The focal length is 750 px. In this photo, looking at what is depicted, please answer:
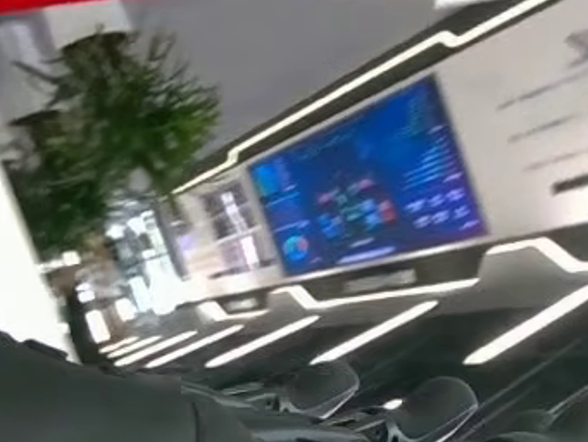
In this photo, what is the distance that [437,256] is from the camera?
7.080 m

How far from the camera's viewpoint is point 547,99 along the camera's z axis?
18.820ft

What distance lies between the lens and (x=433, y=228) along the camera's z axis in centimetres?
706.7

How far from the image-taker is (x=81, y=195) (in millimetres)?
2854

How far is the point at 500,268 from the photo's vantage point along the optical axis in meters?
6.463

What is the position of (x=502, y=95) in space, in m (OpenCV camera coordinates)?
(1.753, -1.051, 6.080)

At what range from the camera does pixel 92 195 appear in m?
2.856

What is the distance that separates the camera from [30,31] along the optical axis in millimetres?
3550

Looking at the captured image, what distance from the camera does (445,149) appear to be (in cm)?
670.2

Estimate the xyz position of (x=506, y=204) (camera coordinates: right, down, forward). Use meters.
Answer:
(1.861, -0.145, 6.327)

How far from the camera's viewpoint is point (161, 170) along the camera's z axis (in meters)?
2.852
